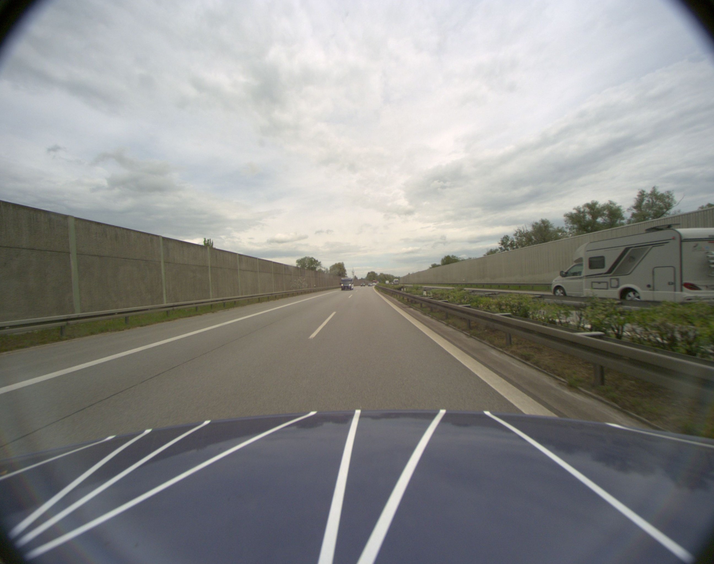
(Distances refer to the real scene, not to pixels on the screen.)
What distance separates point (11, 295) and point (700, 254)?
20.6 metres

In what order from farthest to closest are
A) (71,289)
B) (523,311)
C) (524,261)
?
(524,261) → (71,289) → (523,311)

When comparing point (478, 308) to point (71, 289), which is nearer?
point (478, 308)

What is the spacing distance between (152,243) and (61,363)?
9.06m

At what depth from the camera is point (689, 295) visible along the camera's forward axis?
7584 mm

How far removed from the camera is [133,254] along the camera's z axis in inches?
460

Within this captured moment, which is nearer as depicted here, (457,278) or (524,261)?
(524,261)

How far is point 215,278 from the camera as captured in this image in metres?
17.9

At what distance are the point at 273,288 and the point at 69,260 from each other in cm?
1978

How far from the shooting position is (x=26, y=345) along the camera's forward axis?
695cm

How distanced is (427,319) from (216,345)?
799 centimetres

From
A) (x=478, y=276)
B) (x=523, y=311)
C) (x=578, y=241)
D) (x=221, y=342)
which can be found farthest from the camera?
(x=478, y=276)

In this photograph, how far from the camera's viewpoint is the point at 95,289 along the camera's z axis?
9992 mm

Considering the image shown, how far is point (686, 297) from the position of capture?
7.67m

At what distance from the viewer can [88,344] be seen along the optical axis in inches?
289

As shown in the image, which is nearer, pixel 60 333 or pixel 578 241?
pixel 60 333

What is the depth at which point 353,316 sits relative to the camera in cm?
1197

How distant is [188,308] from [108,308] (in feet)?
9.20

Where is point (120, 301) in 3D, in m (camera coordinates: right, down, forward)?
(-10.40, 0.74, 10.96)

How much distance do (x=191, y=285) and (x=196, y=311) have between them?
2841 millimetres

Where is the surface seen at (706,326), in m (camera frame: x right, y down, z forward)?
(4.17, 0.50, 3.00)

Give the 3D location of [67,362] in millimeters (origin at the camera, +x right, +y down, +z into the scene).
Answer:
(-6514, 1745, 5623)

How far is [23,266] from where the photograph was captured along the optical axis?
796cm
